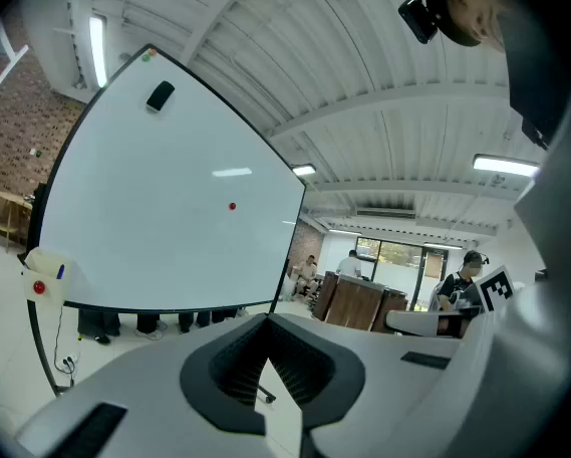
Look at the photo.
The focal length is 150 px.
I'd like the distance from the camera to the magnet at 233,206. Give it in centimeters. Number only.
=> 65.2
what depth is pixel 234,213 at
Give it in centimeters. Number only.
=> 66.2
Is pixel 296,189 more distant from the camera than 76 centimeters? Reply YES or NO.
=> YES
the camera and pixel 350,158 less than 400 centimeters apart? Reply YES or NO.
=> YES
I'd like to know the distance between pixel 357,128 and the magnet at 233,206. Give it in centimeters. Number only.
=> 202.4
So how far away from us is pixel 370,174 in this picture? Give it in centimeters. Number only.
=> 261.0
